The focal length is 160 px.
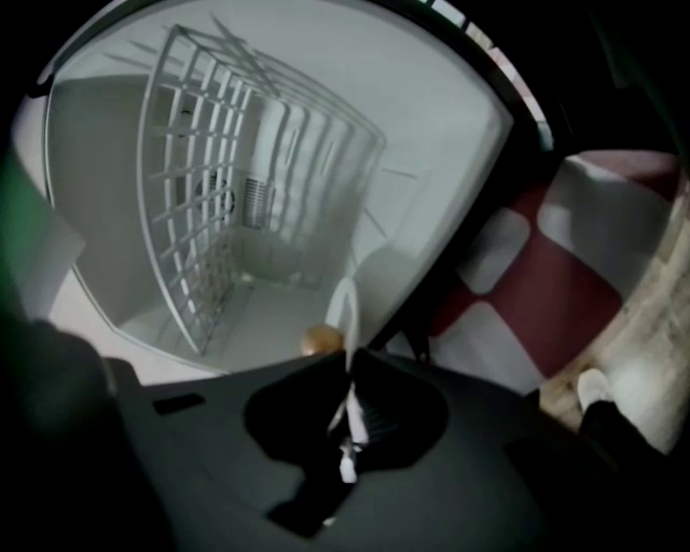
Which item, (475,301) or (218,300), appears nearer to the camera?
(475,301)

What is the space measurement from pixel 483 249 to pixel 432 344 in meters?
0.096

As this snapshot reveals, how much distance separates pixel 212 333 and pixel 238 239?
0.177m

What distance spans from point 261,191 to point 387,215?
0.212m

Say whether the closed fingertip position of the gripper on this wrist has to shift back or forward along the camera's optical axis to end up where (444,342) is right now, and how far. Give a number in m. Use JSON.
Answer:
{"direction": "forward", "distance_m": 0.021}

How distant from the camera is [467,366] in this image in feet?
0.335

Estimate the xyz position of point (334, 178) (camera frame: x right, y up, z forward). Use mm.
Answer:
(-22, 151, 237)

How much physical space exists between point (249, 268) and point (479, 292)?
15.03 inches

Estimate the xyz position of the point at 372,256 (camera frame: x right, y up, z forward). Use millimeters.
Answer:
(27, 20, 182)

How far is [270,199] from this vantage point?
0.246 metres

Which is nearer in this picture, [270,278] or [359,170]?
[359,170]

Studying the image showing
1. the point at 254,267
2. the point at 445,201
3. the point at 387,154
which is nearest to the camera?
the point at 445,201

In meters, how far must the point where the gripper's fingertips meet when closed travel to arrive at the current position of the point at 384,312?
0.056

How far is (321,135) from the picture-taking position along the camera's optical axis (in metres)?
0.194

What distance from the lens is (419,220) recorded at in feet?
0.382

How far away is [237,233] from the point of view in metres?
0.271

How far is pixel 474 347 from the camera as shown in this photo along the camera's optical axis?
101 mm

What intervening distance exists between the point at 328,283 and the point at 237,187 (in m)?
0.256

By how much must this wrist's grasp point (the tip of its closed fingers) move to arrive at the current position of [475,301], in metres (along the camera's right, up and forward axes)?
(0.109, 0.031, 0.004)

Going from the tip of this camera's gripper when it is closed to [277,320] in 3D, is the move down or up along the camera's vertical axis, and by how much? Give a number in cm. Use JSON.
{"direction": "down", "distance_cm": 3.7}

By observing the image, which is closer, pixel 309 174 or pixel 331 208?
pixel 309 174

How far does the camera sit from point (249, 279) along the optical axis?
33.0 centimetres

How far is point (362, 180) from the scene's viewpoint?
241 millimetres

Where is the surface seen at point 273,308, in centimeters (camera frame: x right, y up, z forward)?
(-15.0, -7.1, 30.4)

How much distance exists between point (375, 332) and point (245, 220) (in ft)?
0.931

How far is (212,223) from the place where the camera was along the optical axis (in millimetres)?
173

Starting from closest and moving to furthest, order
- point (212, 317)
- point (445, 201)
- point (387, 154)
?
1. point (445, 201)
2. point (387, 154)
3. point (212, 317)
